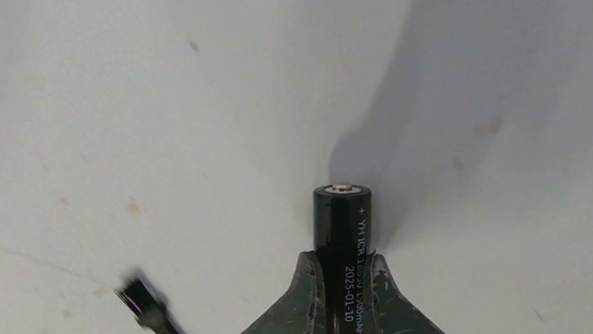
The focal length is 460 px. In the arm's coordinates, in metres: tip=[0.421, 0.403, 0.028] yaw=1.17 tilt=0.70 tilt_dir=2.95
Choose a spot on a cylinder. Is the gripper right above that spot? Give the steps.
Cylinder: pixel (340, 198)
Spot straight below the gripper: (352, 256)
Error right in the picture: about 0.000 m
Error up in the picture: about 0.023 m
Picture right, in the arm's axes = (cos(yaw), sin(yaw)) = (cos(1.17), sin(1.17)) = (0.390, 0.921)
Picture up, in the arm's axes = (-sin(yaw), cos(yaw)) = (-0.921, 0.390)
Move = error right * picture right + error up * picture up = 0.000 * (0.390, 0.921) + 0.023 * (-0.921, 0.390) = (-0.021, 0.009) m
New position = tip + move = (0.421, 0.403) + (-0.021, 0.009) = (0.400, 0.412) m
Distance to move = sqrt((-0.021)^2 + 0.009^2) = 0.023 m
Lined up (within 0.02 m)? 0.023 >= 0.02, so no
